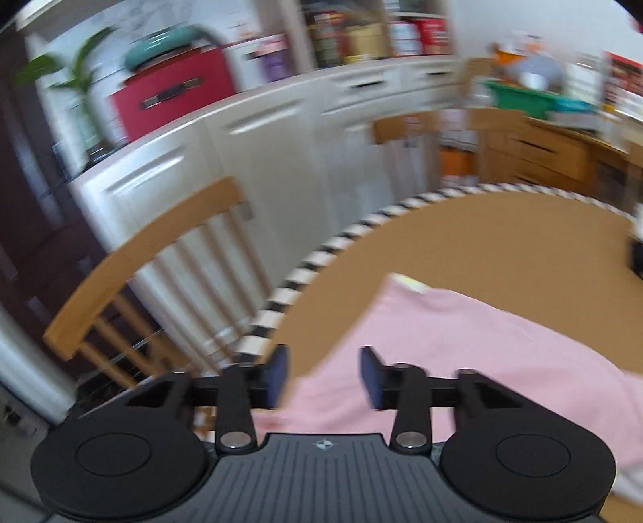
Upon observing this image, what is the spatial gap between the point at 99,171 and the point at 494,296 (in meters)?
1.05

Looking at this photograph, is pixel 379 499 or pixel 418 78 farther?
pixel 418 78

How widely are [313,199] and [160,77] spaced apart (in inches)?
29.07

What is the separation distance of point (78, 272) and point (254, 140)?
1.06 m

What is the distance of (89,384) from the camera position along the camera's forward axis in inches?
55.09

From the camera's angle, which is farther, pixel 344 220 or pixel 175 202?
pixel 344 220

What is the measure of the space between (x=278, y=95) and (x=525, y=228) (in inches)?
33.74

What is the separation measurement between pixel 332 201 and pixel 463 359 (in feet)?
3.24

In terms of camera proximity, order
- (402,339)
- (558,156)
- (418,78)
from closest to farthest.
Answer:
1. (402,339)
2. (558,156)
3. (418,78)

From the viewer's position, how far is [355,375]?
1.109 ft

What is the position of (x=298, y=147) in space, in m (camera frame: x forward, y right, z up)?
(1.014, -0.086, 0.480)

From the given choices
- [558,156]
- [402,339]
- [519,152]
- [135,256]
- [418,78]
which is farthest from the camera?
[418,78]

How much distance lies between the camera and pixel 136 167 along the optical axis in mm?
754

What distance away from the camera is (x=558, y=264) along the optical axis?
38.0 centimetres

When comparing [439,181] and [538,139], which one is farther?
[439,181]

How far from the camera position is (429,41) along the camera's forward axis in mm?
1032

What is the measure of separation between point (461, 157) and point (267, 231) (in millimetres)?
867

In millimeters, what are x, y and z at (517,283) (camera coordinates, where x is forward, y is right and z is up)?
(378, 290, -5)

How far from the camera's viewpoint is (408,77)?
42.14 inches

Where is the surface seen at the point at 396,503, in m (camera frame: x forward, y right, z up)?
(0.041, 0.013, -0.039)

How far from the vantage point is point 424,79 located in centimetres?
110.9

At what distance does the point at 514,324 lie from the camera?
32.3 cm

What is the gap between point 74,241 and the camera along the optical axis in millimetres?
1034
